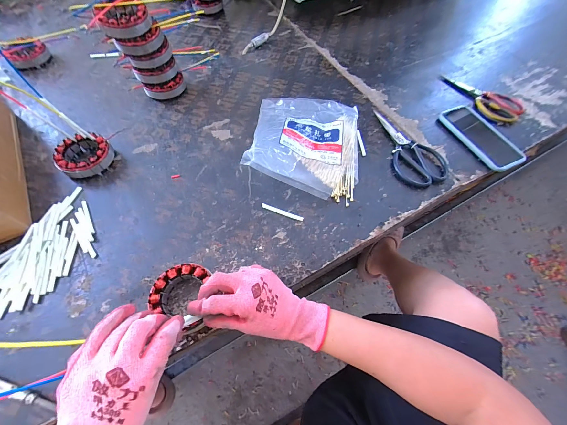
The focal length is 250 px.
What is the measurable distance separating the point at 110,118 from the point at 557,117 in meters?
0.953

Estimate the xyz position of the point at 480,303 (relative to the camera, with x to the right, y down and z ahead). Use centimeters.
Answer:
(28.2, 13.0, 36.3)

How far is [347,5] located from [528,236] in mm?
1079

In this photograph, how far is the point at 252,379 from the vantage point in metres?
0.782

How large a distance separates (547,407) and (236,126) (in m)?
1.190

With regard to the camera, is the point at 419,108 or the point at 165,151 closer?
the point at 165,151

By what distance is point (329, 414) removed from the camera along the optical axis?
16.43 inches

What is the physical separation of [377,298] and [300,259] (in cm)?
63.4

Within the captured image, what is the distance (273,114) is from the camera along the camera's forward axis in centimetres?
52.9

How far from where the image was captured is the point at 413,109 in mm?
558

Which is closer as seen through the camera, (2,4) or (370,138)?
(370,138)

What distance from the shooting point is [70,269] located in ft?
1.203

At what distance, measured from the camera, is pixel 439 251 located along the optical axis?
98.5cm

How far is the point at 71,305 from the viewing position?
0.344 meters

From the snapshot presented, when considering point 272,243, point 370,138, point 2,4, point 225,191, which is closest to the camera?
point 272,243

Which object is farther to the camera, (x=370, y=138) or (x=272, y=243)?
(x=370, y=138)

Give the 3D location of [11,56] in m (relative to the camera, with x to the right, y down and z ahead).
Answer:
(-0.603, -0.345, 0.560)

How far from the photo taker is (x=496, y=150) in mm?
534

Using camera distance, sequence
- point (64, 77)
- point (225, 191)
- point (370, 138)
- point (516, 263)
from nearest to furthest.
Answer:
point (225, 191) → point (370, 138) → point (64, 77) → point (516, 263)

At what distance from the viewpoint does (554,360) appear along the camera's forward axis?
0.798 meters

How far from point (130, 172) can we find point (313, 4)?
73.7cm

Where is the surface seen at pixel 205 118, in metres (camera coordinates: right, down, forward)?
(-0.164, -0.199, 0.533)

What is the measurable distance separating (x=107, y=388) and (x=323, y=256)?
0.287 m
